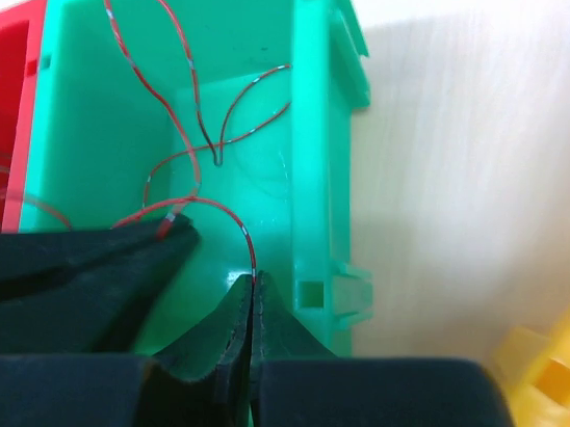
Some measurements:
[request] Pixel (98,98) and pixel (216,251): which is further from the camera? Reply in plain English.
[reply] Pixel (216,251) is more distant.
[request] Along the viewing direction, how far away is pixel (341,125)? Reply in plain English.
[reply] Approximately 174 mm.
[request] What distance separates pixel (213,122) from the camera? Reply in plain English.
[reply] It's 213 mm away.
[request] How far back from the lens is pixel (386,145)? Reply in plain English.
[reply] Pixel (386,145) sits about 185 mm away.
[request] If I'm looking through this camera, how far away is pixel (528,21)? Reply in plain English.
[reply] It's roughly 174 mm from the lens.
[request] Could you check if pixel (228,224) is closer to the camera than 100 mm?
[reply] No
